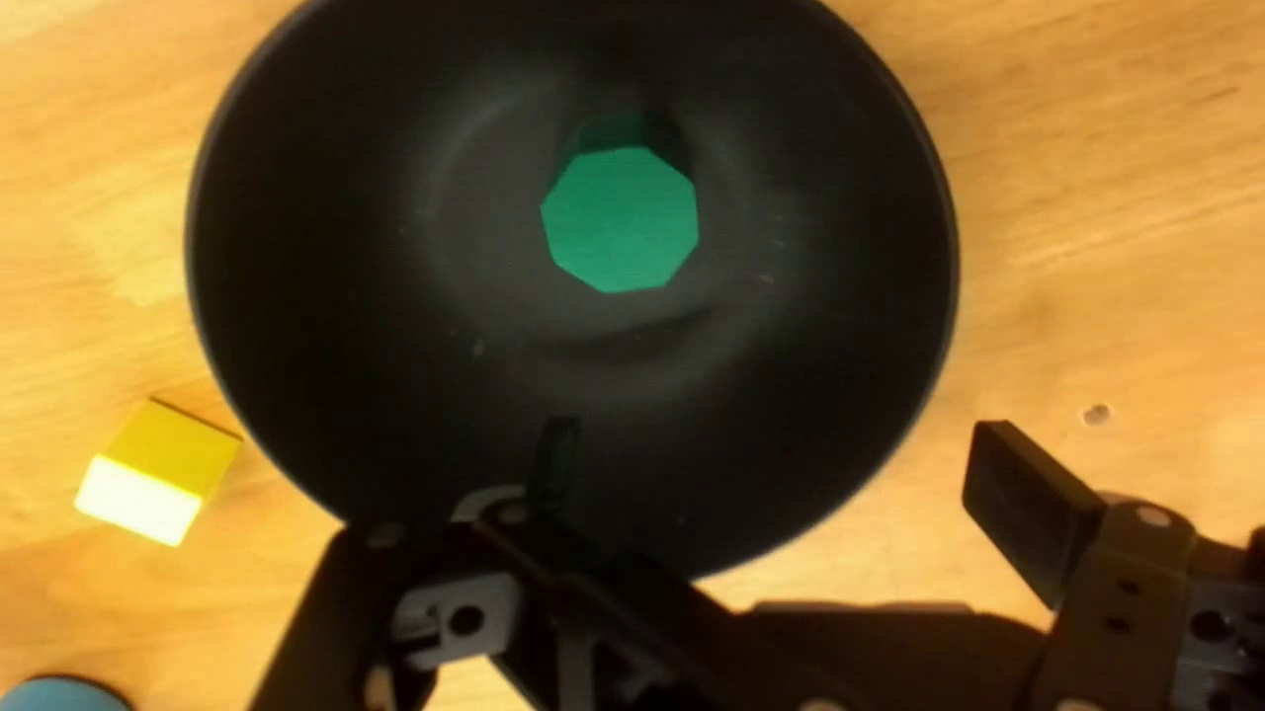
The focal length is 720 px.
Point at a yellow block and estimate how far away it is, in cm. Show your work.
Pixel: (151, 480)
Edges: (131, 530), (183, 414)
Apparent size = sqrt((183 - 131)**2 + (530 - 414)**2) = 127 px
True size ~ 4.3 cm
Distance = focal length * true size / apparent size = 720 * 4.3 / 127 = 24.4 cm
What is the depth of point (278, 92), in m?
0.15
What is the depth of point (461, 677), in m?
0.36
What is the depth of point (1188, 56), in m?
0.20
